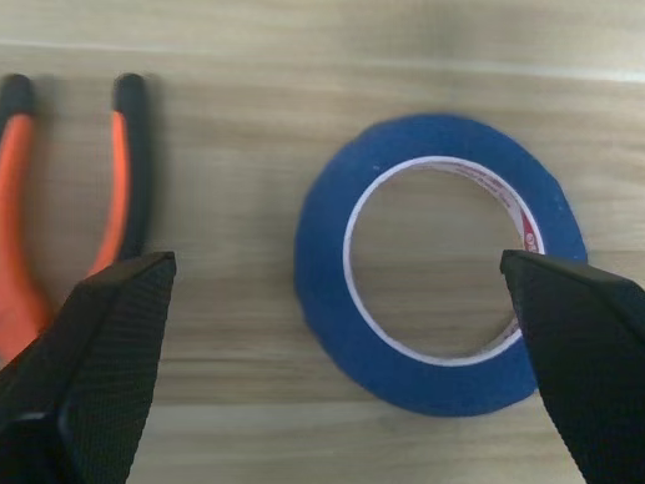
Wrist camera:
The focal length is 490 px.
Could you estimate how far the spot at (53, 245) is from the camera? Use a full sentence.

From where the picture was taken, the spot at (53, 245) is about 14.3 centimeters away.

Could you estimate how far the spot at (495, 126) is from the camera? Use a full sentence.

From where the picture was taken, the spot at (495, 126) is about 18.0 centimeters away.

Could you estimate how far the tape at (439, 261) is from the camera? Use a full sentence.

From where the picture was taken, the tape at (439, 261) is about 16.4 centimeters away.

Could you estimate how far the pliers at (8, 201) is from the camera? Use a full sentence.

From where the picture was taken, the pliers at (8, 201) is about 13.6 centimeters away.

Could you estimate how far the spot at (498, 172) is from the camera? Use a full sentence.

From where the picture was taken, the spot at (498, 172) is about 17.1 centimeters away.

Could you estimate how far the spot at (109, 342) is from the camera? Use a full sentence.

From where the picture was taken, the spot at (109, 342) is about 6.6 centimeters away.

